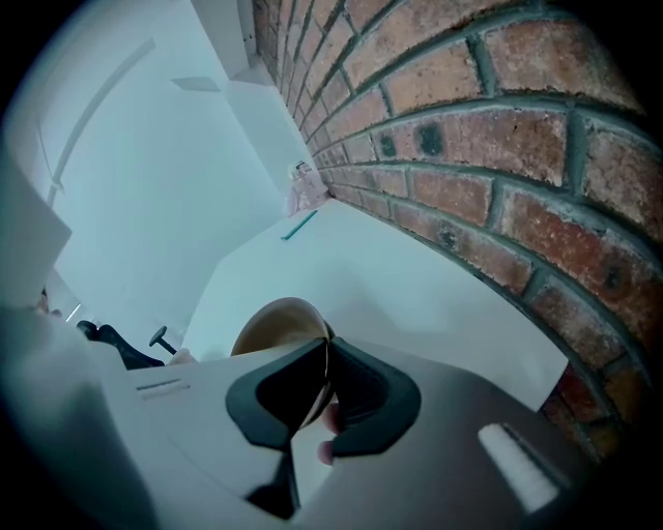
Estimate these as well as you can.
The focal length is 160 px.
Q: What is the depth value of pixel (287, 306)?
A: approximately 14 centimeters
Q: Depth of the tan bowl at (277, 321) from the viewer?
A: approximately 15 centimeters
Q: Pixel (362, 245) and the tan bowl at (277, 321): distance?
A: approximately 20 centimeters
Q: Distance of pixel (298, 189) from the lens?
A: approximately 56 centimeters
